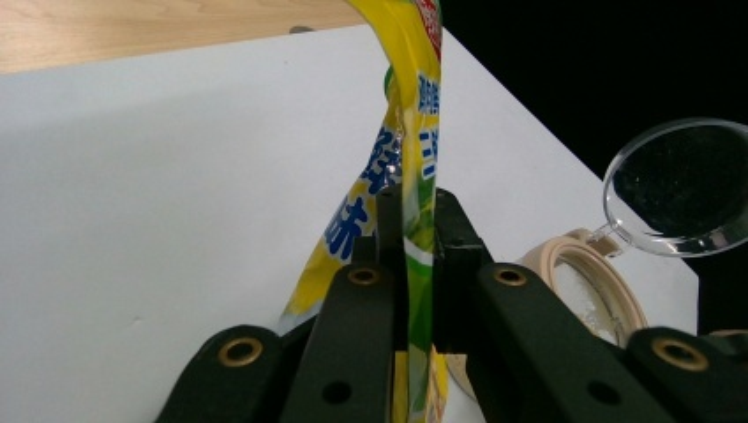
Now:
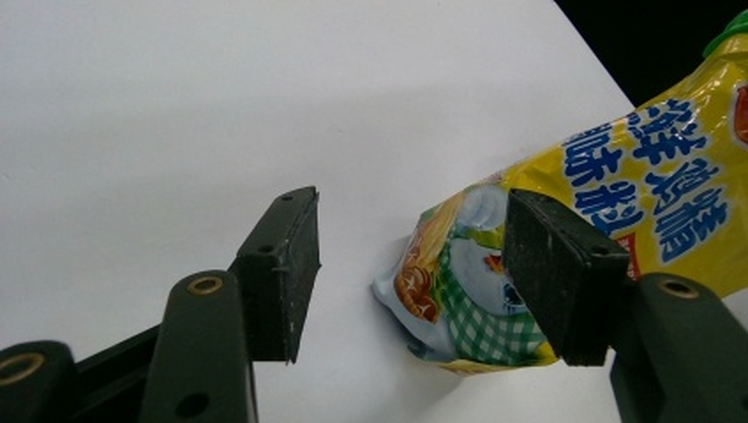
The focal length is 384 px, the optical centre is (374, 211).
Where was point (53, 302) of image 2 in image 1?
out of view
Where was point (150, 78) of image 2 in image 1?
out of view
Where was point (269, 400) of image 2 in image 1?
out of view
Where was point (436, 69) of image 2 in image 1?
[285, 156]
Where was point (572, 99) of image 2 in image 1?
[465, 132]
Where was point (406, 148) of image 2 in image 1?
[246, 299]
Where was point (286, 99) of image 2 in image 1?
[30, 303]
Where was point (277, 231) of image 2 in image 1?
on the gripper
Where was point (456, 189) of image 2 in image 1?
hidden
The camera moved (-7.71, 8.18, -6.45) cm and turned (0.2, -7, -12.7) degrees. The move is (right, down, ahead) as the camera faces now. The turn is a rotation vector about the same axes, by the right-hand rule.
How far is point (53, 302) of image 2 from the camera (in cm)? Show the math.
Same point in image 1: out of view, so can't triangulate
Depth ~ 14.6 cm
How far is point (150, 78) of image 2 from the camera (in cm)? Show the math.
Same point in image 1: out of view, so can't triangulate
Depth ~ 20.8 cm
